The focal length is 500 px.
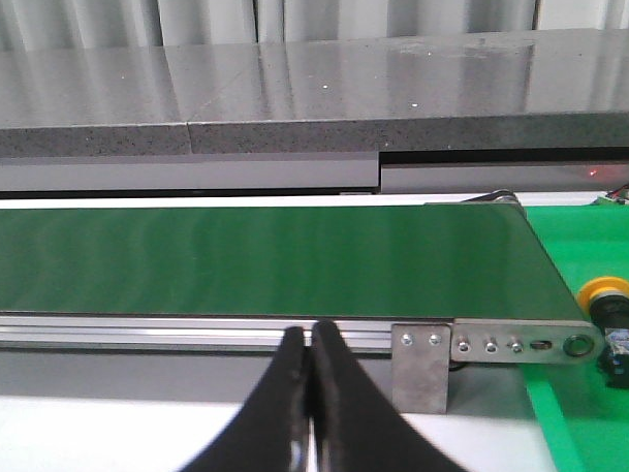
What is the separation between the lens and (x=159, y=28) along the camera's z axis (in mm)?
1076

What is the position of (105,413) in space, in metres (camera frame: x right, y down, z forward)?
(-0.138, 0.117, 0.339)

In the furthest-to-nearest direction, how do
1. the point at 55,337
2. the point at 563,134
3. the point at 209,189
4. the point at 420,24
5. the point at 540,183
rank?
the point at 420,24, the point at 209,189, the point at 540,183, the point at 563,134, the point at 55,337

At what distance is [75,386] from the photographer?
1.188 feet

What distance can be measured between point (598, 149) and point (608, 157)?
0.051 feet

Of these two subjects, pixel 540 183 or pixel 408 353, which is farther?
pixel 540 183

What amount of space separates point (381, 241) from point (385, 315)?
8.7cm

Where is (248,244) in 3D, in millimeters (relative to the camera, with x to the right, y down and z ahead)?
(-50, 6, 382)

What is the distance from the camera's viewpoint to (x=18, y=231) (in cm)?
42.5

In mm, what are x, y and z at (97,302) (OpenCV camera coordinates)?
(-141, 43, 331)

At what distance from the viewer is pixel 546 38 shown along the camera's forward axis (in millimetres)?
920

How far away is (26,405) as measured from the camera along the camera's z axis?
0.35 meters

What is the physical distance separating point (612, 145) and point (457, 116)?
16.5cm

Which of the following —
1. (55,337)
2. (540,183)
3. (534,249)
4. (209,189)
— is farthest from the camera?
(209,189)

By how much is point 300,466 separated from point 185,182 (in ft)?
1.92

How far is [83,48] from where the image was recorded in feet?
3.58

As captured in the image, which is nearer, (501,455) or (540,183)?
(501,455)

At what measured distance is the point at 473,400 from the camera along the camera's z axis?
327mm

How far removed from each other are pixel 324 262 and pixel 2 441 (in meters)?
0.23

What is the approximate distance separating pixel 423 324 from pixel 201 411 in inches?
6.22

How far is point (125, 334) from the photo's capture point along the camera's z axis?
1.063ft

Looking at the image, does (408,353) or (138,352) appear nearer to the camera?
(408,353)

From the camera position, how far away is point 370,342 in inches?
11.89
